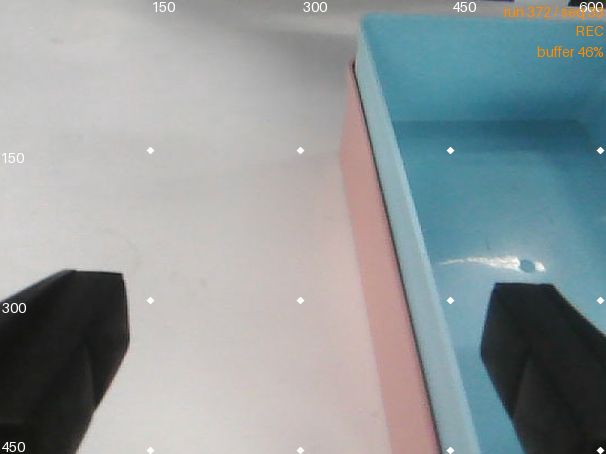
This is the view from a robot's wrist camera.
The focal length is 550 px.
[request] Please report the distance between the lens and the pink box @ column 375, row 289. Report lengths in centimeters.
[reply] About 34.0 centimetres.
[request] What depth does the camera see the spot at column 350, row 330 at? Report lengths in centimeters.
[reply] About 36.2 centimetres.
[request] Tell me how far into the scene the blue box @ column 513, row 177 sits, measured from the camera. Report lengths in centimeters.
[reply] About 44.1 centimetres.
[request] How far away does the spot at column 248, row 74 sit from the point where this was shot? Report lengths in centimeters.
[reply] About 47.6 centimetres.
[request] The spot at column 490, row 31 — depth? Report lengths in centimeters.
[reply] About 38.6 centimetres.
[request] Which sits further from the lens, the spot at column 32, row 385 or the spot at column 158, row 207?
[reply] The spot at column 158, row 207.
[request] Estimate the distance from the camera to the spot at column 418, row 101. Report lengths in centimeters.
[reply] About 43.8 centimetres.
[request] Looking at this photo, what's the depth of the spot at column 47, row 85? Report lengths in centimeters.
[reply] About 43.2 centimetres.
